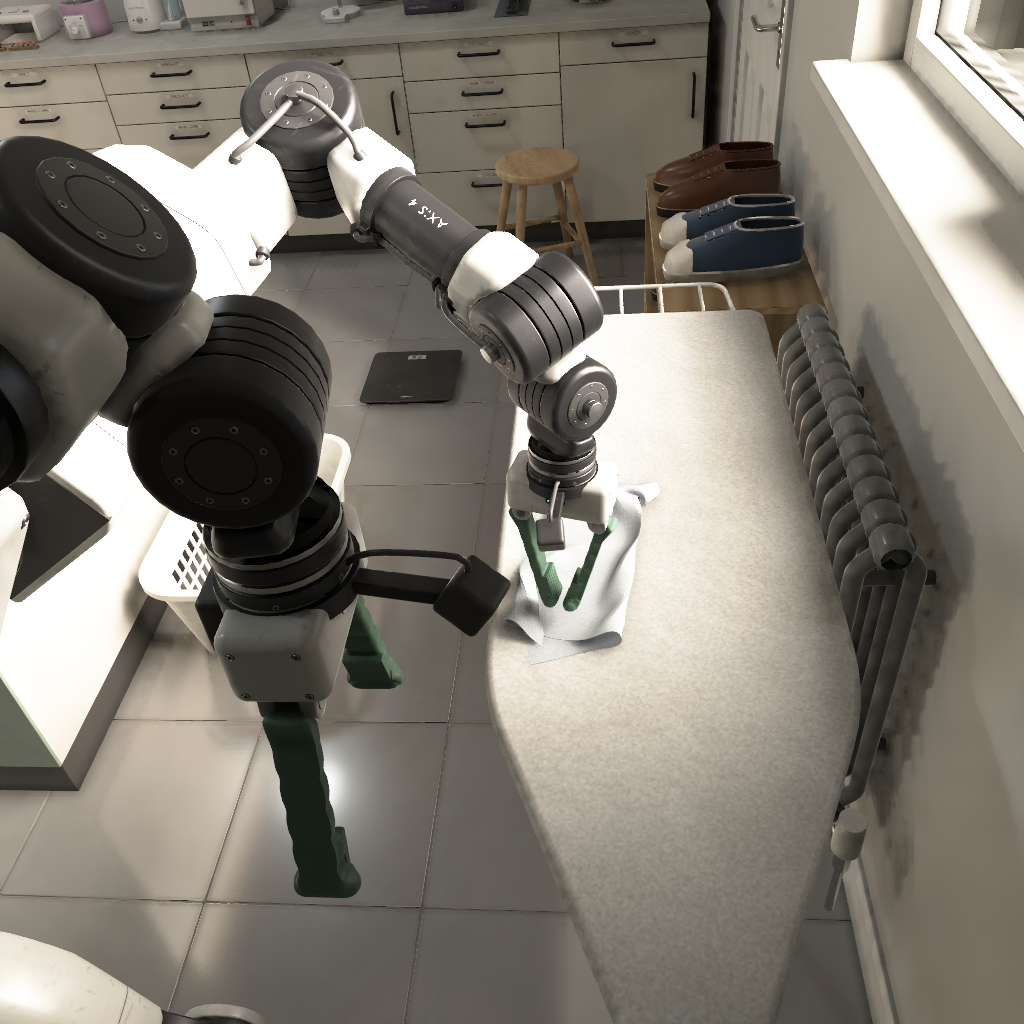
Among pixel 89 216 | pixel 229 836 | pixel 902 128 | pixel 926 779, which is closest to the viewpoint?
pixel 89 216

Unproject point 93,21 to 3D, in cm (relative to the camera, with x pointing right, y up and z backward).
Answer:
(-157.4, 184.5, -352.8)

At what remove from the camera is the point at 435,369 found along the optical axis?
305.9 cm

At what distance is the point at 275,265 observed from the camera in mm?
3819

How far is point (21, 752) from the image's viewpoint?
1.845 meters

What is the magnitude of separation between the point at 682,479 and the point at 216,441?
2.910 feet

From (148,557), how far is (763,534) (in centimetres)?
148.0

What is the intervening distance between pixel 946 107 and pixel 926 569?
0.721 m

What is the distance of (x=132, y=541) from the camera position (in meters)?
2.164

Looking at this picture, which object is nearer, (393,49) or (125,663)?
(125,663)

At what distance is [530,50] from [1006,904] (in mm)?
3069

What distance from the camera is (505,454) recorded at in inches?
106.95

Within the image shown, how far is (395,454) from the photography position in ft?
9.054

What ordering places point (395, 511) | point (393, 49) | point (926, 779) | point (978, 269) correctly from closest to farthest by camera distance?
point (978, 269) < point (926, 779) < point (395, 511) < point (393, 49)

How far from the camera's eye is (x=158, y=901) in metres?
1.745

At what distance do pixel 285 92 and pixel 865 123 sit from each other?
0.941 m

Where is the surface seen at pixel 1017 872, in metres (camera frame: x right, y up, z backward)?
(0.527, -0.376, -0.978)

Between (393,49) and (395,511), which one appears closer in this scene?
(395,511)

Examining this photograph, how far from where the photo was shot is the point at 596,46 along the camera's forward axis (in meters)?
3.241

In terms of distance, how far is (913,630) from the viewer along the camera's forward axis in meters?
1.304

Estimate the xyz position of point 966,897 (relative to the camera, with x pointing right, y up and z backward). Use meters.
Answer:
(0.543, -0.461, -1.121)

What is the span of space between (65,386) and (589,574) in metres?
0.691

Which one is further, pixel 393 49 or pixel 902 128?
pixel 393 49
